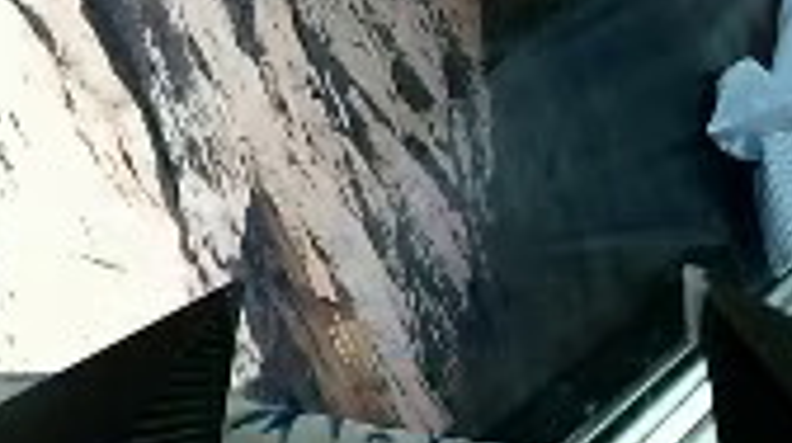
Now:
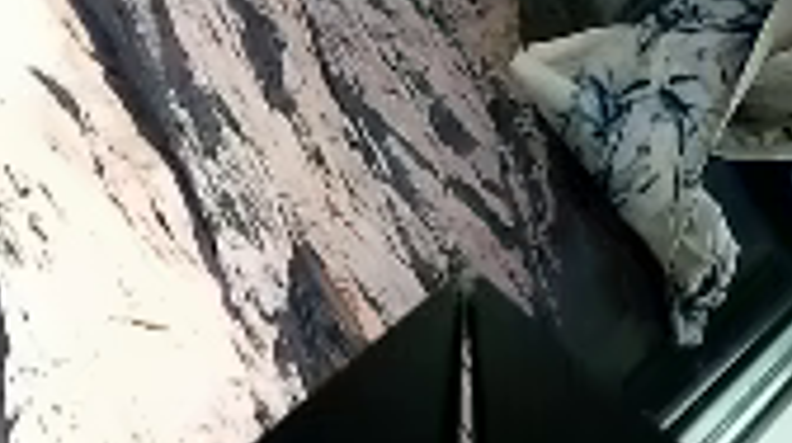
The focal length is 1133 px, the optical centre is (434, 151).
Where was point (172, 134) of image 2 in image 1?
[143, 73]
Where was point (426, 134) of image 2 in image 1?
[387, 90]
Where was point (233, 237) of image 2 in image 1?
[195, 182]
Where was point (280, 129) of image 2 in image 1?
[248, 75]
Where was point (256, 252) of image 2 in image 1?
[217, 198]
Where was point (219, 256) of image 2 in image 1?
[180, 200]
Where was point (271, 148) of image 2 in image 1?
[237, 93]
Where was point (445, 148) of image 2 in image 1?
[403, 105]
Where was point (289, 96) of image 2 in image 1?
[260, 42]
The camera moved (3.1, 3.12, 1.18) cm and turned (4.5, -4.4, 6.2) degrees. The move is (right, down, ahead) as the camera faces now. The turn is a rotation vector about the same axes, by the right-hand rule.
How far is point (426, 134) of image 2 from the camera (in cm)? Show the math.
Same point in image 1: (387, 90)
Lens distortion: small
With the camera's turn undone = (387, 90) rotated by (-4.5, 4.4, -6.2) degrees = (472, 180)
Disparity in x = 472 - 426 = 46 px
Pixels from centre = 472 - 434 = 38 px
Depth = (focal length * move right - pixels from centre * move ahead) / disparity = (1133 * 3.1 - 38 * 1.18) / 46 = (3512.3 - 44.84) / 46 = 3467.46 / 46 = 75.4 cm
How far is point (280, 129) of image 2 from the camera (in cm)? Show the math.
Same point in image 1: (248, 75)
Lens distortion: small
With the camera's turn undone = (248, 75) rotated by (-4.5, 4.4, -6.2) degrees = (334, 180)
Disparity in x = 334 - 280 = 54 px
Pixels from centre = 334 - 434 = -100 px
Depth = (focal length * move right - pixels from centre * move ahead) / disparity = (1133 * 3.1 - (-100) * 1.18) / 54 = (3512.3 - (-118)) / 54 = 3630.3 / 54 = 67.2 cm
